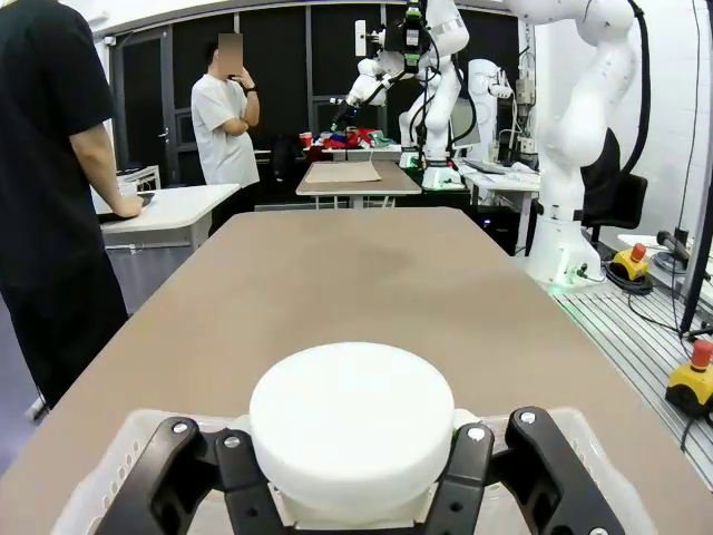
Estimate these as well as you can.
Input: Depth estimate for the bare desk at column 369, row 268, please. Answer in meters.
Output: 0.65
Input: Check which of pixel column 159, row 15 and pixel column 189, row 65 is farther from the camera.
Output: pixel column 189, row 65
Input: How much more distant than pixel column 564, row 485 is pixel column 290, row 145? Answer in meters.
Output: 4.08
